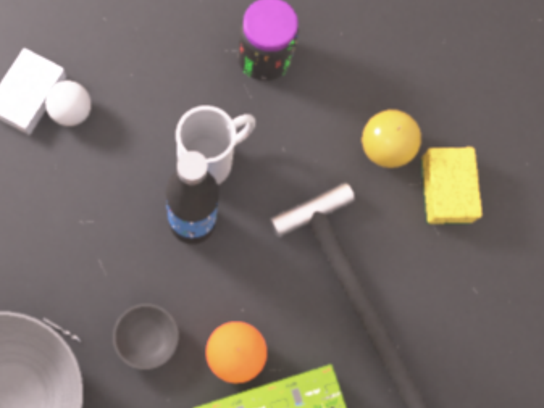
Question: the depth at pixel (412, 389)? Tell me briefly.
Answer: The distance between the lens and pixel (412, 389) is 0.952 m.

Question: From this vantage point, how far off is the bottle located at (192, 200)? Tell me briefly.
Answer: The depth at the bottle located at (192, 200) is 0.841 m.

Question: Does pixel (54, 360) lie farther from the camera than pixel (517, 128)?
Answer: no

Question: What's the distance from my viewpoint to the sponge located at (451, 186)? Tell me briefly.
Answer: The depth of the sponge located at (451, 186) is 1.014 m.

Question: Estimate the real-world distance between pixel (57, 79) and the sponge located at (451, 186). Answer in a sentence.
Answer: Between pixel (57, 79) and the sponge located at (451, 186), the distance is 0.531 m.

